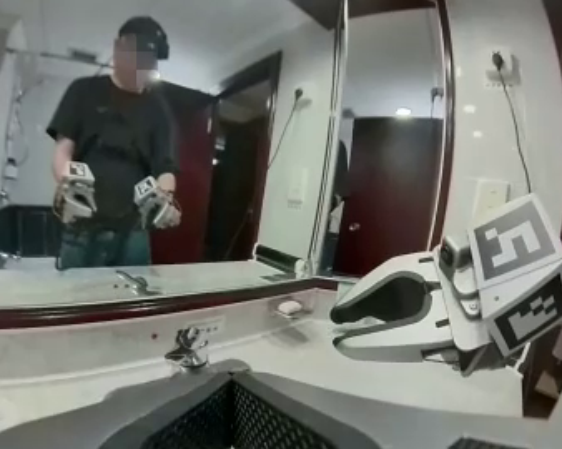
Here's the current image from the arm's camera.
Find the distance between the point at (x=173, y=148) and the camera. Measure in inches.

39.4 inches

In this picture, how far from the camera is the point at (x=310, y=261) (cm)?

109.2 centimeters

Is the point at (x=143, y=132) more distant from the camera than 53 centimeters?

Yes

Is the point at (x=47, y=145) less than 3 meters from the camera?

Yes

